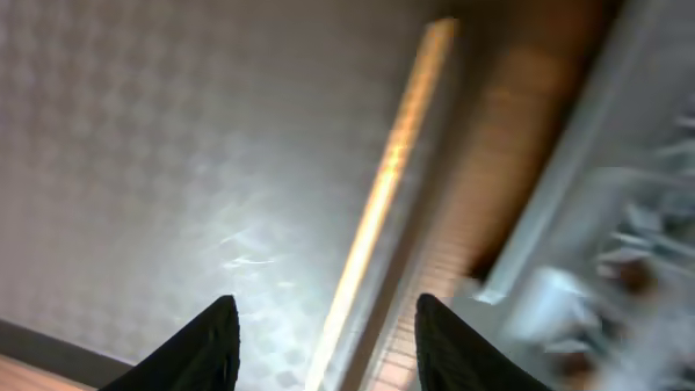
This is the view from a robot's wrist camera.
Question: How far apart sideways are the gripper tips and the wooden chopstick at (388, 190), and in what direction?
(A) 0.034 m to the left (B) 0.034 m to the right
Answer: (B)

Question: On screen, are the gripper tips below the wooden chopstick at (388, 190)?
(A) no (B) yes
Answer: (B)

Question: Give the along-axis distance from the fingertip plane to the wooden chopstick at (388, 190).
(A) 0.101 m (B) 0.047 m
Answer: (A)

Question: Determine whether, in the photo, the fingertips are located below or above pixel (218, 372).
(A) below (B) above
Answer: (B)

